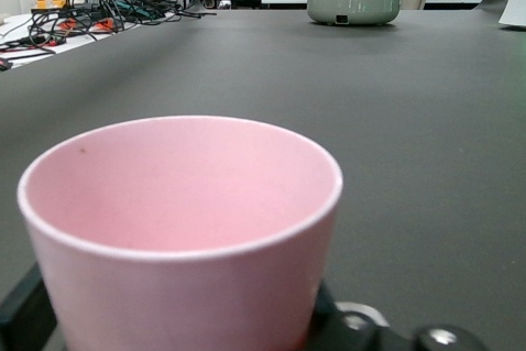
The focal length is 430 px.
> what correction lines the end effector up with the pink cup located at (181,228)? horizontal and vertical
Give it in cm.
0.2 cm right, 3.0 cm up
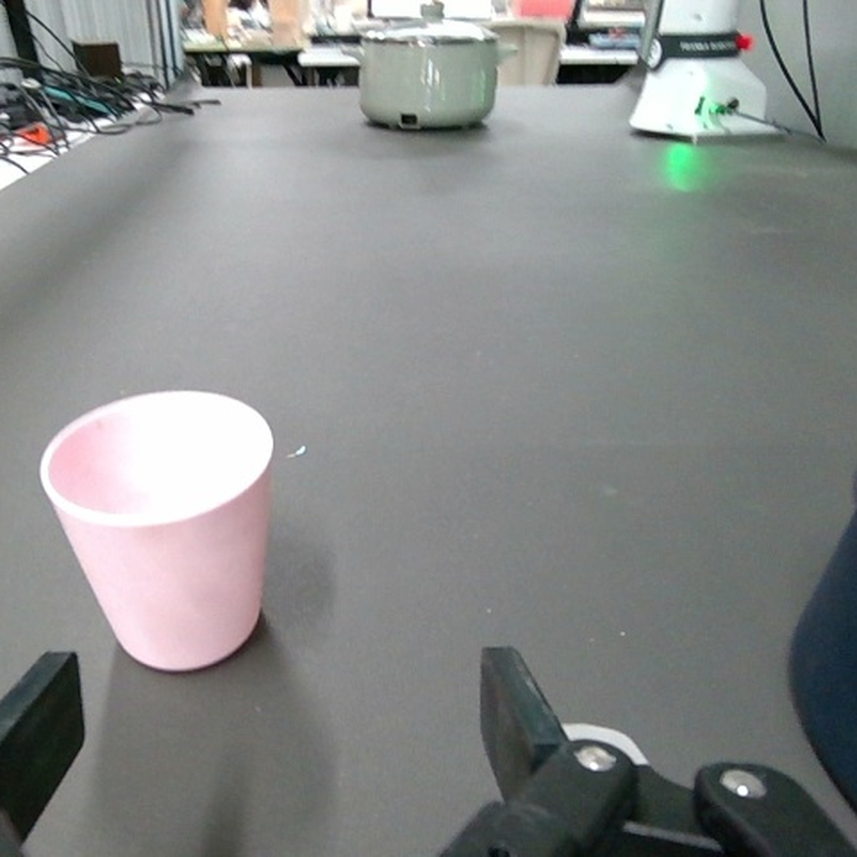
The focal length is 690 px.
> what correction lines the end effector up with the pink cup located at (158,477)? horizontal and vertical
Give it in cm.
5.7 cm left, 3.7 cm up
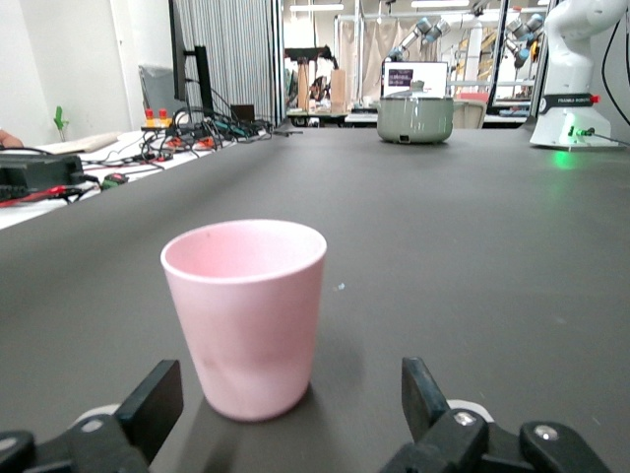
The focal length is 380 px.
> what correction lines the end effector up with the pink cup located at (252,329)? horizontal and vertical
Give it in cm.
1.7 cm left, 2.6 cm up
